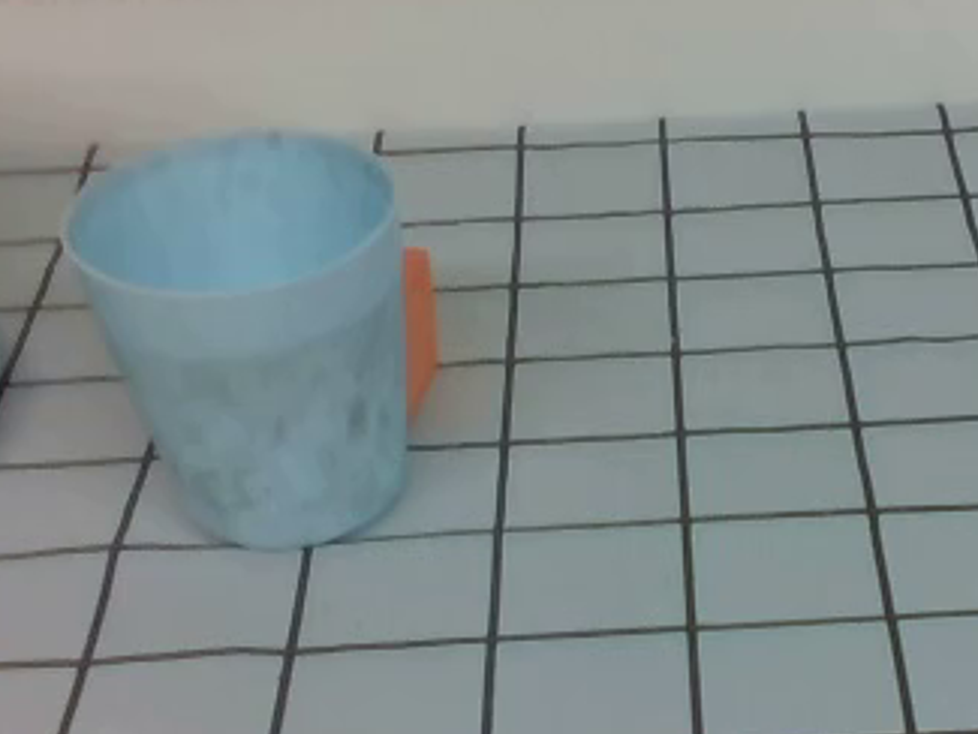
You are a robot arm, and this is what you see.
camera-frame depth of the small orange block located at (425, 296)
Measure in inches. 19.1 inches.
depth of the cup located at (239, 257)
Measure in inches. 18.1 inches.
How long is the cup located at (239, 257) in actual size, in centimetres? I'd put the cup located at (239, 257) at 10.2 centimetres.
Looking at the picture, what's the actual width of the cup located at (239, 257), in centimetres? Looks like 6.8 centimetres.
